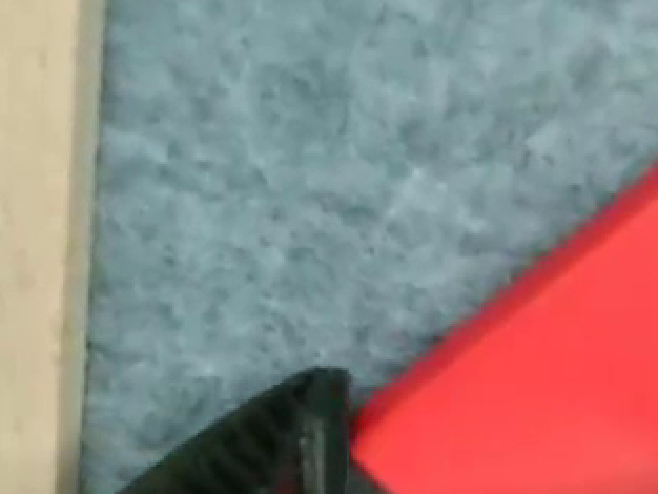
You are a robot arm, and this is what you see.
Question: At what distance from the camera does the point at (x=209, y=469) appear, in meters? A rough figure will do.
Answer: The point at (x=209, y=469) sits about 0.10 meters away.

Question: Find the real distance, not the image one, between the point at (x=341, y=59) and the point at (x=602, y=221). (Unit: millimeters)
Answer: Just about 35 millimeters.

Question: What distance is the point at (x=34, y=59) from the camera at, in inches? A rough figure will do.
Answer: Somewhere near 4 inches.

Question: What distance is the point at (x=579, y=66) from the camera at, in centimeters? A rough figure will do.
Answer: The camera is 11 centimeters from the point at (x=579, y=66).

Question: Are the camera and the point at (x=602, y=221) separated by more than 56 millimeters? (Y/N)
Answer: Y.

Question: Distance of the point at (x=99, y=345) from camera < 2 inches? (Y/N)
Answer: N.

